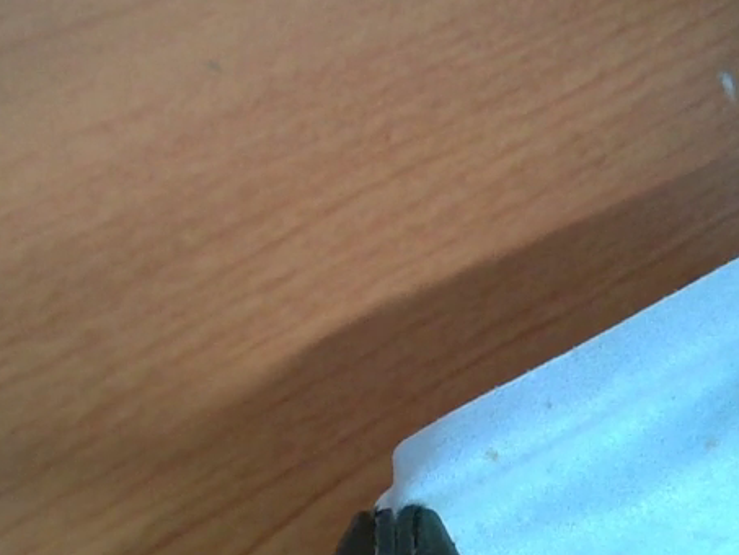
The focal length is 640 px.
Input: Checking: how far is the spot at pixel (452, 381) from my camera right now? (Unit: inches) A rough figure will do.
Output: I'd say 5 in.
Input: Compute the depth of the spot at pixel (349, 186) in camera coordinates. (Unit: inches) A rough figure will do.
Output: Depth: 5 in.
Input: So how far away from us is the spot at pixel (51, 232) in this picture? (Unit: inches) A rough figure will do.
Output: That's 5 in.
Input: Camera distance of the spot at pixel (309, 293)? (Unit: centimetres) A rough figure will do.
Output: Approximately 12 cm.
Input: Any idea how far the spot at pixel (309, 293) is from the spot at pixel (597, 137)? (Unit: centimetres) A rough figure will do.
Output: Best guess: 8 cm.
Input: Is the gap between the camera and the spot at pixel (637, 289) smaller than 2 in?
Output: nope
